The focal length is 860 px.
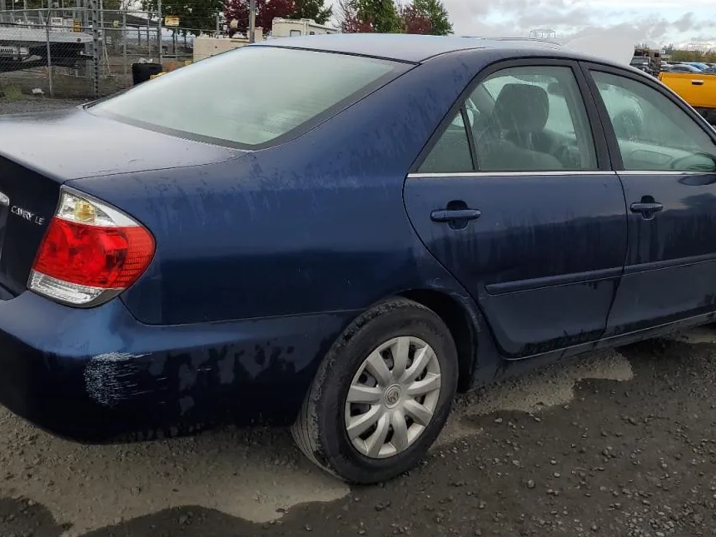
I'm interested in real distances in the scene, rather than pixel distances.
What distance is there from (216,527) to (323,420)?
18.6 inches

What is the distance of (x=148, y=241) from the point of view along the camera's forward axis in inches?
93.4

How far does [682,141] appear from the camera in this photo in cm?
396

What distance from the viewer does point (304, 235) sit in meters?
2.60

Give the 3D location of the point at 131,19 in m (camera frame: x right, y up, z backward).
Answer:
(-6.13, 6.76, -23.55)

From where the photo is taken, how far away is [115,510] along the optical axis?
280 centimetres

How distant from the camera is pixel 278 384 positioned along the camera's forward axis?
2.65 meters

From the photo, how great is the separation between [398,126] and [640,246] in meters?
1.32

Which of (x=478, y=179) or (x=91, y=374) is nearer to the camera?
(x=91, y=374)

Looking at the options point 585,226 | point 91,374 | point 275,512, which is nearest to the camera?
point 91,374

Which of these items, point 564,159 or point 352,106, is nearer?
point 352,106

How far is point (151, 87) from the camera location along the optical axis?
143 inches

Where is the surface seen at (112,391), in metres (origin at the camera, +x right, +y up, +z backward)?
(-0.67, -0.34, -2.38)

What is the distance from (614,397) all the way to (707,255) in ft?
2.63

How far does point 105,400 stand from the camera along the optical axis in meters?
2.39

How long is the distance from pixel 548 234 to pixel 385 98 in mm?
827

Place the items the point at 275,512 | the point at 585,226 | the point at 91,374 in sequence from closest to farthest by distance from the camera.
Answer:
the point at 91,374, the point at 275,512, the point at 585,226

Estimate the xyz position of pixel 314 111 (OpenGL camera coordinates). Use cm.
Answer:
(-15, 53, -290)

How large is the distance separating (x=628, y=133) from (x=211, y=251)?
2.07 m

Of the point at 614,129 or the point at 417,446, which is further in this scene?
the point at 614,129

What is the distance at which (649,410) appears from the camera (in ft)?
12.3

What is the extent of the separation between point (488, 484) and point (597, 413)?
0.87 meters

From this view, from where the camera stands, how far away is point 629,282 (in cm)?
361
